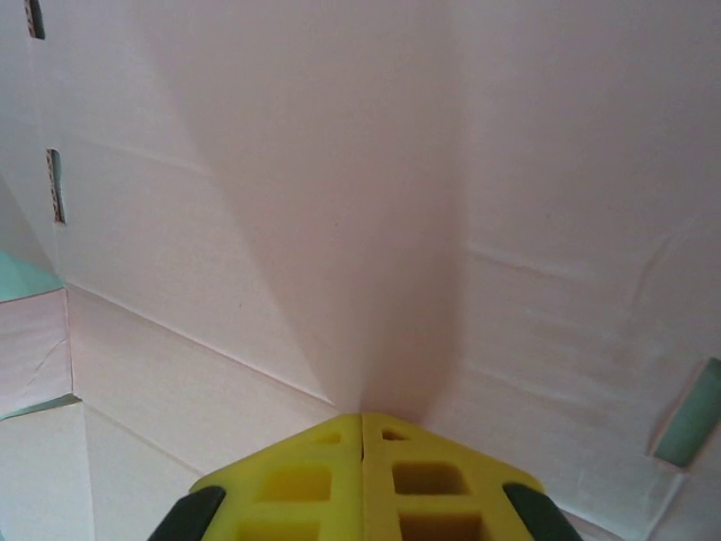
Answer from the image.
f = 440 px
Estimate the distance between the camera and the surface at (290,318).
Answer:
approx. 96 mm
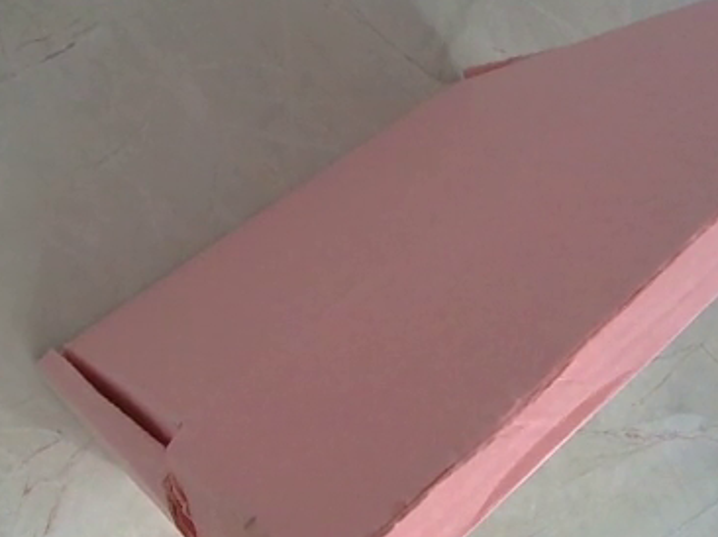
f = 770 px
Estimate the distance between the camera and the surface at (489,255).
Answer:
approx. 113 mm
